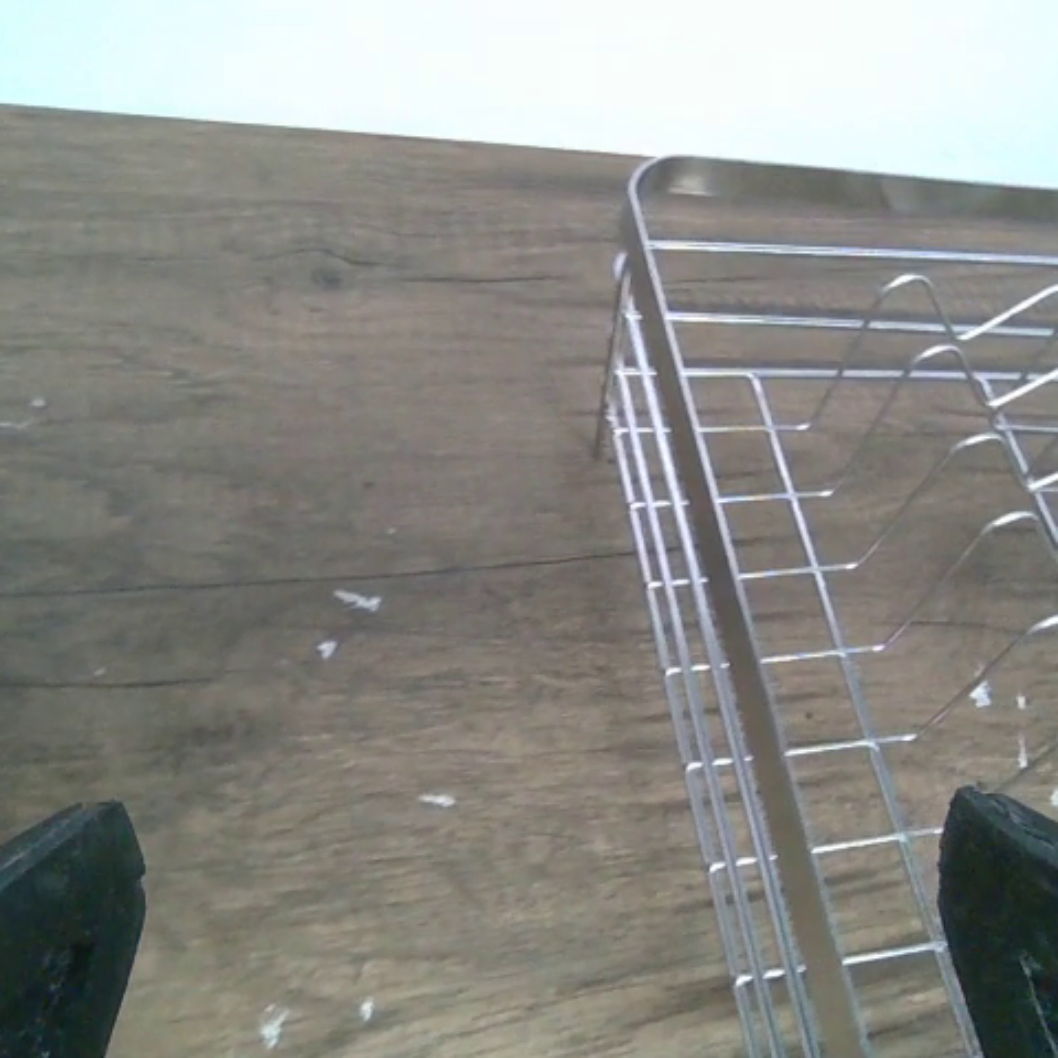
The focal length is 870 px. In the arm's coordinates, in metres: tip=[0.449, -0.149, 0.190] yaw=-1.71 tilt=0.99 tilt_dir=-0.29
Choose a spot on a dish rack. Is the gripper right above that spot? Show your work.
Dish rack: pixel (924, 468)
Spot straight below the gripper: (404, 972)
Gap right in the image ~ 0.211 m
Gap up in the image ~ 0.198 m
Image right, in the arm's axes = (cos(yaw), sin(yaw)) = (cos(-1.71), sin(-1.71)) = (-0.139, -0.990)
Image up, in the arm's axes = (-sin(yaw), cos(yaw)) = (0.990, -0.139)
Move = gap right * image right + gap up * image up = 0.211 * (-0.139, -0.990) + 0.198 * (0.990, -0.139) = (0.167, -0.236) m
Goal = tip + move = (0.449, -0.149) + (0.167, -0.236) = (0.616, -0.385) m
Distance to move = sqrt(0.167**2 + (-0.236)**2) = 0.289 m
Lined up (within 0.02 m)? 0.289 >= 0.02, so no
